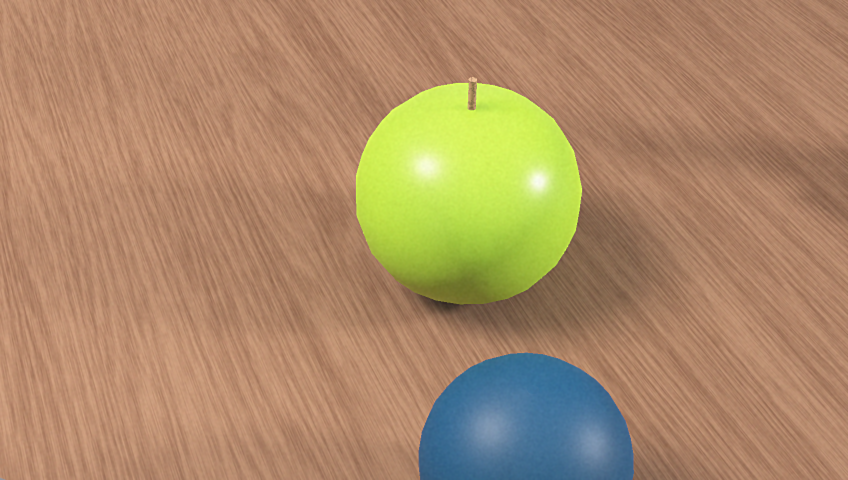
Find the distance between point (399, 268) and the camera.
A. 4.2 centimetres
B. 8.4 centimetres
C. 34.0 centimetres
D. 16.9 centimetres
C.
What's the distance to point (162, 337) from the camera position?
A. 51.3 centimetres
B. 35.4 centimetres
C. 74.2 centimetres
B.
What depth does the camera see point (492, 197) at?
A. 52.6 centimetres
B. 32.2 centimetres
B.
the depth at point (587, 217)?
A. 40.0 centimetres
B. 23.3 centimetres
A.
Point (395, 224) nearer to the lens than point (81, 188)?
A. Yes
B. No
A.
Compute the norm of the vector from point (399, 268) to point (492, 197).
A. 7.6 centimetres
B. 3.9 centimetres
B.
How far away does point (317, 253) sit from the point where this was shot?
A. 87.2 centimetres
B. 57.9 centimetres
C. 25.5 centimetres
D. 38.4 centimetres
D.
